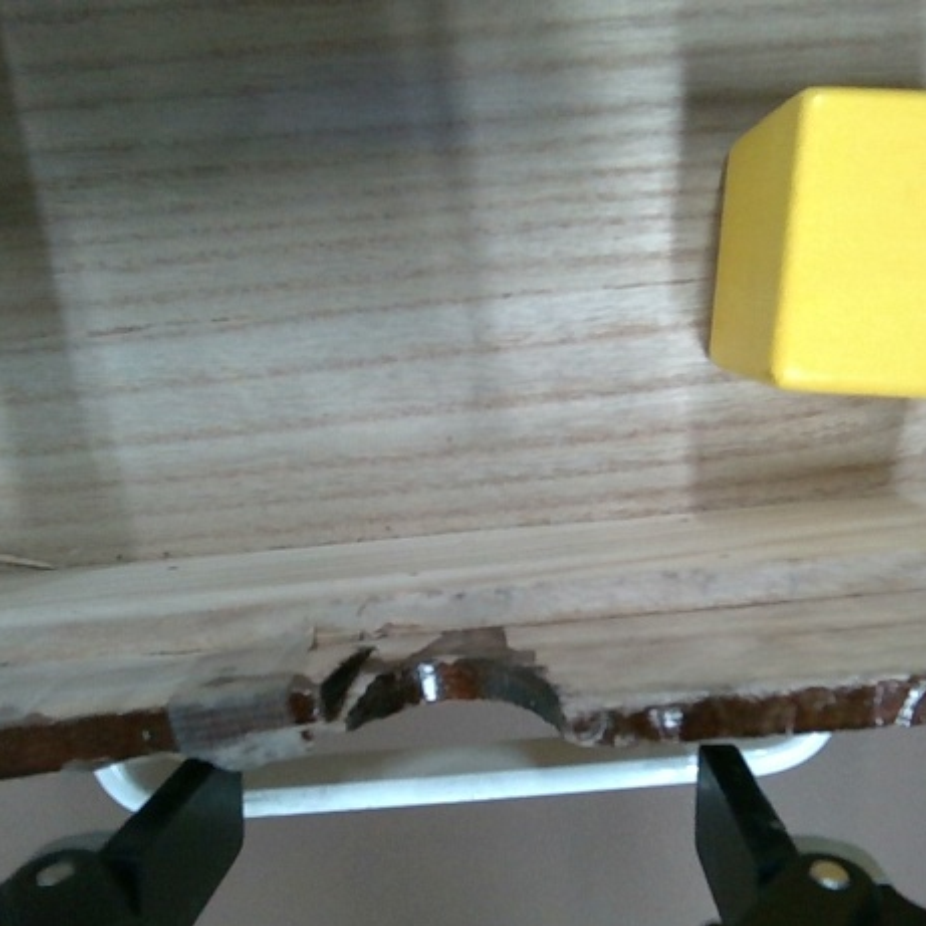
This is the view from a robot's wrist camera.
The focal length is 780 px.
Q1. What depth does the camera see the white handle at? Reply in plain English.
A1. The distance between the lens and the white handle is 17.3cm.

Q2. What movement along the gripper's own three axes takes its tips to the block? Reply in plain English.
A2. Reaching the block means the fingers travel 7.5cm to the right, 10.9cm up and 2.5cm back.

Q3. Does reaching the white handle mean moving the hand left or right? Reply in plain English.
A3. Aligning the TCP with the white handle requires a shift to the right.

